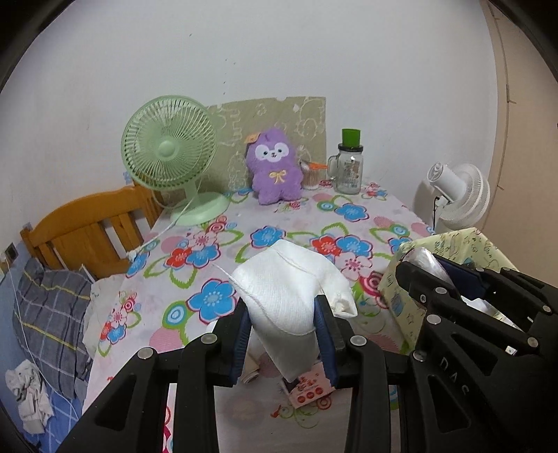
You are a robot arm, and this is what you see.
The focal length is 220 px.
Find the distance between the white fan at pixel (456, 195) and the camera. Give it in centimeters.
It's roughly 60.0 centimeters from the lens.
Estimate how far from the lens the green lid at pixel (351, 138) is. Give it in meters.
0.502 meters or so.
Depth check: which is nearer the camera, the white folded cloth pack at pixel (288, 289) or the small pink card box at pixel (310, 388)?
I'd say the white folded cloth pack.
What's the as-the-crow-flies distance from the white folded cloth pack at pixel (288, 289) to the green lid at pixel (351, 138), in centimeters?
About 52.5 centimeters, straight-line.
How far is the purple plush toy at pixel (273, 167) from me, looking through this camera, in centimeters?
It's 53.4 centimeters away.
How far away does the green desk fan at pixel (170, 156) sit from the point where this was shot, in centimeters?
Looks like 36.8 centimeters.
